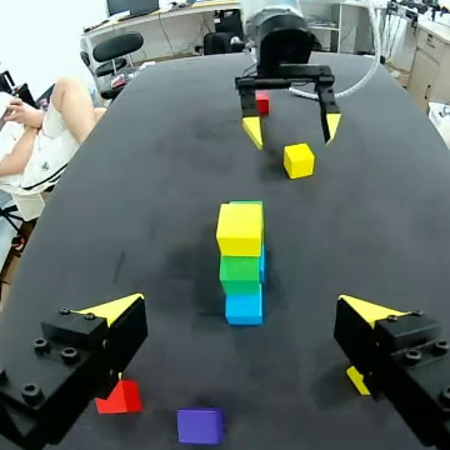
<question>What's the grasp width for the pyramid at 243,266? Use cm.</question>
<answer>roughly 3.5 cm</answer>
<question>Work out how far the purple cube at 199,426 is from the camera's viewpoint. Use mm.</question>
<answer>roughly 144 mm</answer>
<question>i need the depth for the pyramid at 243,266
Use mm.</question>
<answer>roughly 199 mm</answer>
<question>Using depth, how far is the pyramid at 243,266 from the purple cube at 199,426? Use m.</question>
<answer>roughly 0.136 m</answer>
